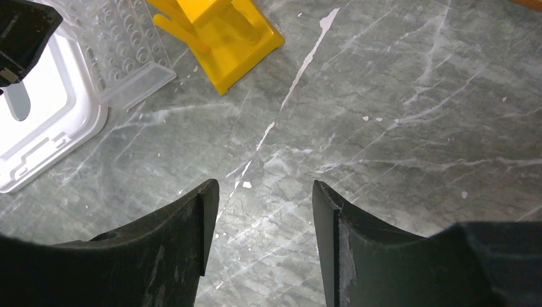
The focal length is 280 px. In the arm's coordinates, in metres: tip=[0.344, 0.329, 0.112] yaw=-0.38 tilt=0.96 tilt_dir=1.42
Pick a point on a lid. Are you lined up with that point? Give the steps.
Lid: pixel (53, 115)
Going straight down, the gripper lands at: (305, 179)
Offset right in the picture ≈ -0.295 m
Offset up in the picture ≈ 0.072 m
Picture right, in the arm's axes = (cos(yaw), sin(yaw)) = (cos(-0.38), sin(-0.38)) = (0.929, -0.371)
Picture up, in the arm's axes = (-sin(yaw), cos(yaw)) = (0.371, 0.929)
Move = offset right × picture right + offset up × picture up = -0.295 × (0.929, -0.371) + 0.072 × (0.371, 0.929) = (-0.247, 0.176) m
Goal = tip + move = (0.344, 0.329) + (-0.247, 0.176) = (0.097, 0.505) m
Length of the move = √((-0.247)² + 0.176²) = 0.303 m
Lined up (within 0.02 m)? 0.303 ≥ 0.02, so no
